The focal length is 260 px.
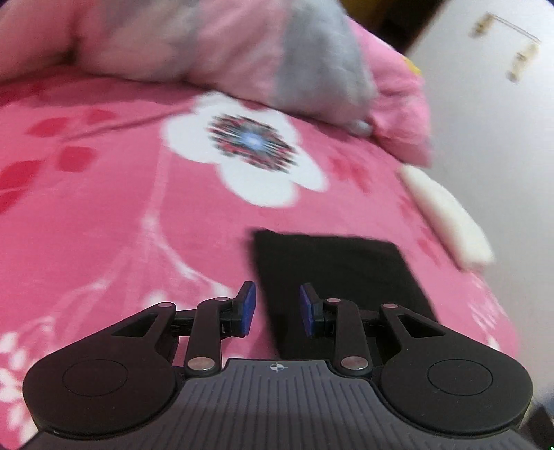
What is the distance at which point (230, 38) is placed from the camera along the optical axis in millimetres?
285

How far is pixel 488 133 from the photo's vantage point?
102.7 centimetres

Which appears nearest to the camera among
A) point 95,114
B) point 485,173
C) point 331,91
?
point 95,114

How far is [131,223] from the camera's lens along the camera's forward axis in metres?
0.18

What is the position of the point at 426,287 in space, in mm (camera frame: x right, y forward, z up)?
(223, 337, -89)

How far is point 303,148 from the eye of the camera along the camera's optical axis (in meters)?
0.42

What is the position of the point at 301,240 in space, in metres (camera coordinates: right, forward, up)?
(0.023, 0.251, -0.012)

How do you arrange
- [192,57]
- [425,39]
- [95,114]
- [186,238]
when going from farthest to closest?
[425,39]
[192,57]
[95,114]
[186,238]

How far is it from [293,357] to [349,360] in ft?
0.40

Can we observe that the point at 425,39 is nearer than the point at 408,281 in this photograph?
No

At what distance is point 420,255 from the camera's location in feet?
1.31

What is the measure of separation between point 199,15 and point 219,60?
0.287 ft

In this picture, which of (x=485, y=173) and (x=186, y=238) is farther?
(x=485, y=173)

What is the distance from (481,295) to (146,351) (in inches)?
25.06

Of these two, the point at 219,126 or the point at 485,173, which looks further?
the point at 485,173

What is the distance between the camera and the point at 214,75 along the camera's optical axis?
0.35 meters

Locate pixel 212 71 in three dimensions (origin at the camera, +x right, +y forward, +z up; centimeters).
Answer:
(-10.1, 33.8, 24.0)

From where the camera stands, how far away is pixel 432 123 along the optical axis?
135.8 cm

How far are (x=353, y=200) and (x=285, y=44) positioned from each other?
0.29 metres

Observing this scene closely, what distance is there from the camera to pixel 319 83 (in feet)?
1.38

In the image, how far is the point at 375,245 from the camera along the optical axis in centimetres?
31.0

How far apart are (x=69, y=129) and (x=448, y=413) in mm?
347

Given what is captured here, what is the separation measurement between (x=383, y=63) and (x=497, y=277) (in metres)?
1.20
